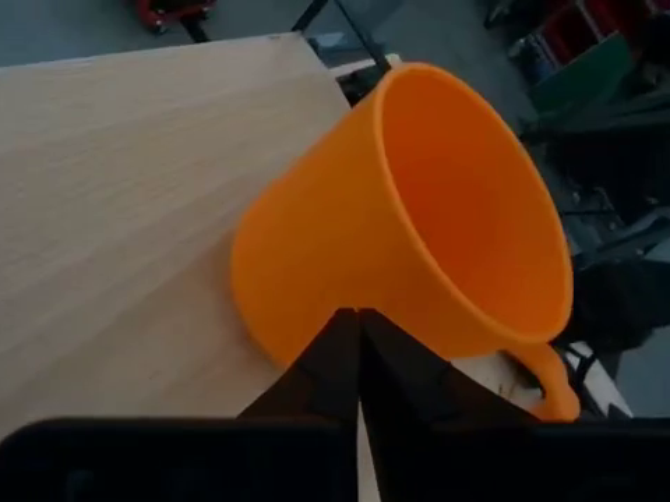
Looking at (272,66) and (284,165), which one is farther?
(272,66)

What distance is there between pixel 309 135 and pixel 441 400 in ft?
0.621

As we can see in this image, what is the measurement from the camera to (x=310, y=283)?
0.139 meters

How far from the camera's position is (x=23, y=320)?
0.123m

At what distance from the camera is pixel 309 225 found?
0.135 m

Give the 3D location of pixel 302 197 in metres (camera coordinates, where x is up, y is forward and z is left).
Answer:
(0.016, 0.139, 0.010)

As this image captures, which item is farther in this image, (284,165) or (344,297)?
(284,165)

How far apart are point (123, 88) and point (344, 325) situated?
14.0cm

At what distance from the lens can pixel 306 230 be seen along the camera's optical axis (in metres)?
0.136

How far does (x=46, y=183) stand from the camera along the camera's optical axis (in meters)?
0.141

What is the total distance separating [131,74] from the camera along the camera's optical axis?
17.8 cm

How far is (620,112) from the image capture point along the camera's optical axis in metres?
0.182

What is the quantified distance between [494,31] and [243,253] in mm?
4384

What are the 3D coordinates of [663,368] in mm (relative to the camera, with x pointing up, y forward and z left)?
(-896, 3470, -2492)

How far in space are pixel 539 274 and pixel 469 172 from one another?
0.046 m

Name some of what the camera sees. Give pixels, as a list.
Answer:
- small loop handle (552, 393)

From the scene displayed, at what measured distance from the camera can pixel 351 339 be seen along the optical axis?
8.6cm

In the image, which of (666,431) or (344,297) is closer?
(666,431)
